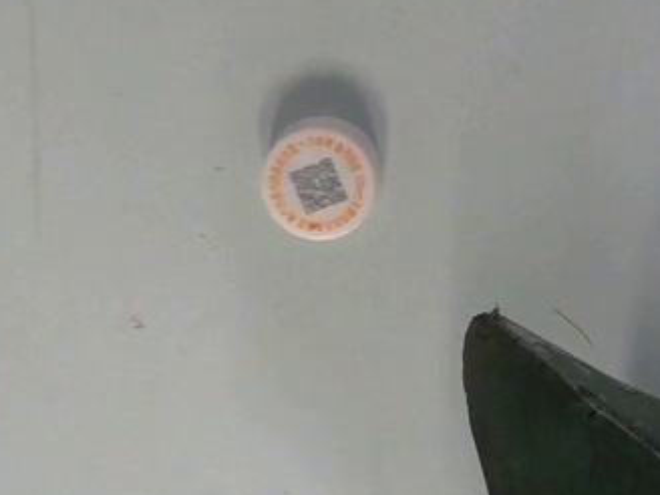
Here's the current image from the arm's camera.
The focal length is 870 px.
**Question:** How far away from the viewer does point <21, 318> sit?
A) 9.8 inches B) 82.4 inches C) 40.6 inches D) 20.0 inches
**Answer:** A

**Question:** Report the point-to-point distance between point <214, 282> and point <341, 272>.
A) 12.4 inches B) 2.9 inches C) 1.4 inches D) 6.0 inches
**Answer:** C

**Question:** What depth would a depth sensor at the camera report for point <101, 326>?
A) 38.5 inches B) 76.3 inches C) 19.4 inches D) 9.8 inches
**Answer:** D

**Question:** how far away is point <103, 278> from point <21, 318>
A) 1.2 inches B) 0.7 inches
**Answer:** A

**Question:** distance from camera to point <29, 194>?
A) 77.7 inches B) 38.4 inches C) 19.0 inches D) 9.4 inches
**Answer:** D

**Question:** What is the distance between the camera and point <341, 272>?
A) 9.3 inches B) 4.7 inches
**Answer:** A

